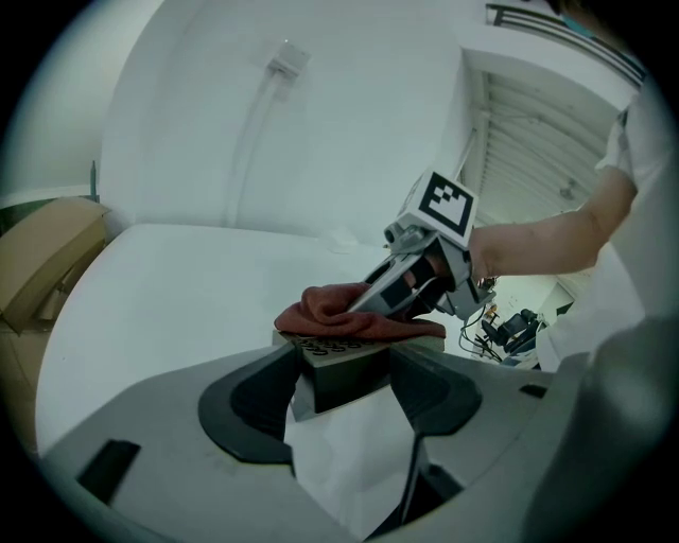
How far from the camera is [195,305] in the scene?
18.2 cm

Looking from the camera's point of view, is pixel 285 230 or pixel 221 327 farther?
pixel 285 230

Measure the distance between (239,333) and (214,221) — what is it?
1.255ft

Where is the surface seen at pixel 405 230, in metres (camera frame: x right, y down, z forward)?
(0.073, -0.045, 0.172)

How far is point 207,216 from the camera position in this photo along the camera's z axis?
1.191ft

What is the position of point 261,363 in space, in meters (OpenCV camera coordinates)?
(-0.039, 0.046, 0.067)

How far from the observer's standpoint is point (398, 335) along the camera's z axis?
12.5 cm

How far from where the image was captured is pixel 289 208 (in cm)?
53.0

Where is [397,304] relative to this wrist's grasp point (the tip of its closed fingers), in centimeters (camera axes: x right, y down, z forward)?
(4.2, -2.1, 3.0)

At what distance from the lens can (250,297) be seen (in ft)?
0.816

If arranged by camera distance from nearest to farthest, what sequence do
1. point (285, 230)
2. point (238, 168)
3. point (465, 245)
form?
point (465, 245)
point (238, 168)
point (285, 230)

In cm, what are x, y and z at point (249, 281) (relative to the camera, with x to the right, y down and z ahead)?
(-17.4, 2.3, 27.7)

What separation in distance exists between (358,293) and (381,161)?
75.6 centimetres

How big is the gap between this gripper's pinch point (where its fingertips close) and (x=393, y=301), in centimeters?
5.4

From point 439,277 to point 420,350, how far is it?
0.289 ft

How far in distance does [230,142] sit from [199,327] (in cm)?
43.6

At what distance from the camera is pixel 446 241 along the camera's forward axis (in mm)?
129

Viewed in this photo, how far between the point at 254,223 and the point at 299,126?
33.7 centimetres

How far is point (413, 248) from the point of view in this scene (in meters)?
0.154

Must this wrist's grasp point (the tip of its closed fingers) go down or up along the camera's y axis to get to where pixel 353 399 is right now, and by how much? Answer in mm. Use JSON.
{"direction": "down", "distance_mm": 39}

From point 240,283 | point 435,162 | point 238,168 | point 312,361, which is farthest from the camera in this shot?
point 435,162

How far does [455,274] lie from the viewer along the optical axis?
0.128 m

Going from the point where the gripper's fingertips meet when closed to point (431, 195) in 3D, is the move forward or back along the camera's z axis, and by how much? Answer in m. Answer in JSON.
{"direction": "forward", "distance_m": 0.021}

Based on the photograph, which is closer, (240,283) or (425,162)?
(240,283)

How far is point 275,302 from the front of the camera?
26.4 centimetres

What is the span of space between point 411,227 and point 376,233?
0.911 metres

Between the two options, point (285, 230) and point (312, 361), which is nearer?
point (312, 361)
